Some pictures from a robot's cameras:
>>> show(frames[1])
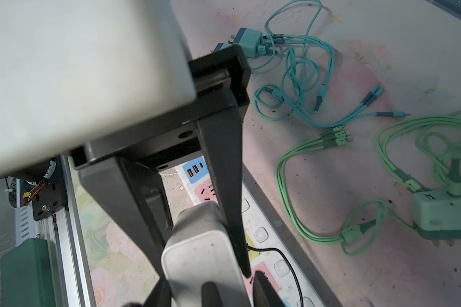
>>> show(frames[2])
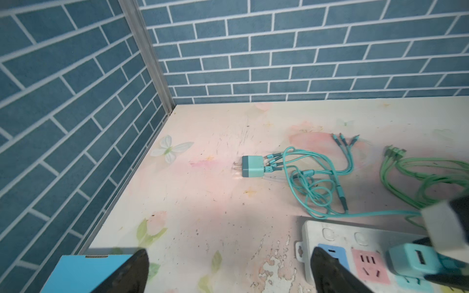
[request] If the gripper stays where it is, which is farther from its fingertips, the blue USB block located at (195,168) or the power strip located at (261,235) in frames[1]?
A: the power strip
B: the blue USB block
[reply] B
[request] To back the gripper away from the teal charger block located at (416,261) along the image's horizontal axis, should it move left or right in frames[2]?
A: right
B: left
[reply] B
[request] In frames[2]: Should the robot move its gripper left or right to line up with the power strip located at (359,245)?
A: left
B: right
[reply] B
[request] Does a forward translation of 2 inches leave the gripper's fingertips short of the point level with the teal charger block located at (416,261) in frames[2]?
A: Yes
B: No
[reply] B
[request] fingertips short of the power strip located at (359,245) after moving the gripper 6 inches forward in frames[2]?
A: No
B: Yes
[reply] A
